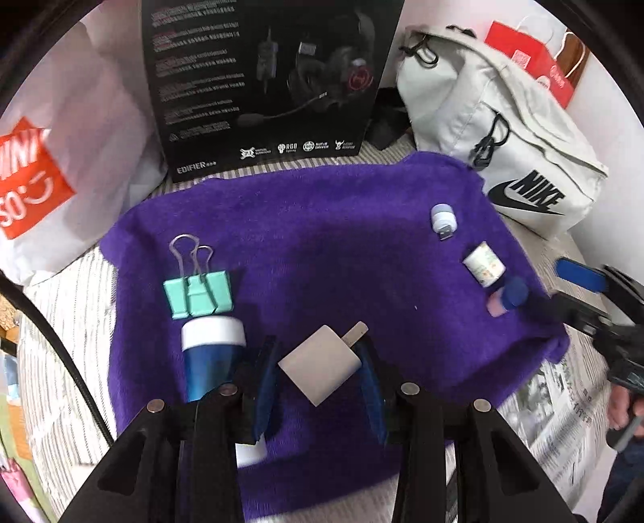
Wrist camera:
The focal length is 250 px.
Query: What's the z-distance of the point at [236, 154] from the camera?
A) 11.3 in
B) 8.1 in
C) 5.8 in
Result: B) 8.1 in
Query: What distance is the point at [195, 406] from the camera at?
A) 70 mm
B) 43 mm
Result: A) 70 mm
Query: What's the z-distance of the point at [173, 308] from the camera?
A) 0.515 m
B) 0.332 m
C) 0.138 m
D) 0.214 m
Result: C) 0.138 m
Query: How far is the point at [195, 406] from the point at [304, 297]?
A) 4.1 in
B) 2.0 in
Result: A) 4.1 in
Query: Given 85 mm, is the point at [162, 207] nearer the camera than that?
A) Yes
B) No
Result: B) No
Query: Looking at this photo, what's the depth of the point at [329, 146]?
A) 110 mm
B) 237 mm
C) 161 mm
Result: B) 237 mm
